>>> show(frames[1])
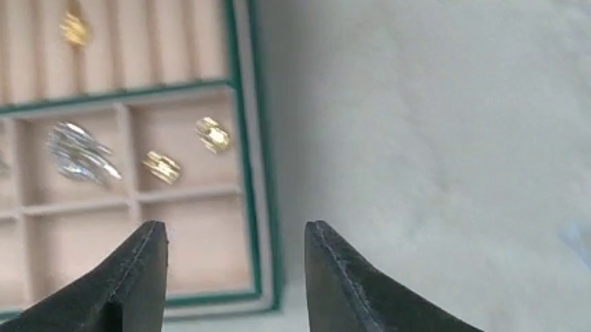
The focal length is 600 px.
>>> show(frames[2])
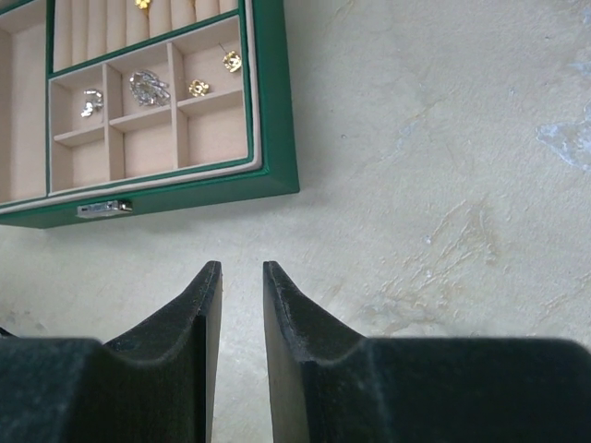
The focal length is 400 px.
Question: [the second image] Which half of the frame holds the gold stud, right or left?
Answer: Left

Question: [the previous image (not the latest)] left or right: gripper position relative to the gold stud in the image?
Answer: Right

